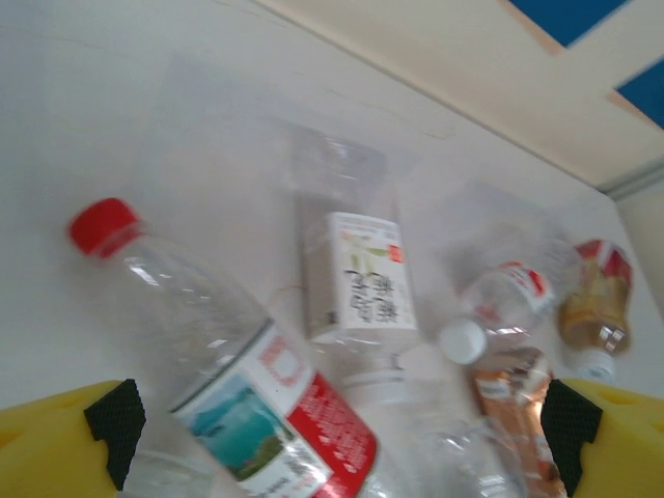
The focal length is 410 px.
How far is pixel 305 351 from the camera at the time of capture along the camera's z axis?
27.4 centimetres

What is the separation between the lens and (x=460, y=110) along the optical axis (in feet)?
1.925

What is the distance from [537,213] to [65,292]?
1.824 ft

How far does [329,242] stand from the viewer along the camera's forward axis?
273 millimetres

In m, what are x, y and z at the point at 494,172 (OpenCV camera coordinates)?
(0.214, -0.100, 0.537)

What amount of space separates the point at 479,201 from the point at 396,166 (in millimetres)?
131

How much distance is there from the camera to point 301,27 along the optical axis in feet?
1.458

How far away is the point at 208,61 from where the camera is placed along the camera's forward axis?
334 millimetres

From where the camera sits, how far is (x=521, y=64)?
20.55 inches

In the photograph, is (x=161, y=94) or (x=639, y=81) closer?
(x=161, y=94)

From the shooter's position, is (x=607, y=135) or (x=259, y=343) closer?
(x=259, y=343)

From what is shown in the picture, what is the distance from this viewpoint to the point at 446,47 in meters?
0.491

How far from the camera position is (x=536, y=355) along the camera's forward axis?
317 mm

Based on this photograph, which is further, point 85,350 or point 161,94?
point 161,94

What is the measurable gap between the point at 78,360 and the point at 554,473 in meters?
0.328

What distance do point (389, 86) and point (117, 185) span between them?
335mm

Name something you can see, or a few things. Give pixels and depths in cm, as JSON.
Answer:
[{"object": "red-capped bottle", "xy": [244, 363], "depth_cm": 18.9}]

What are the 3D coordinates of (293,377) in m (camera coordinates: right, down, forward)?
(-0.019, 0.063, 0.201)
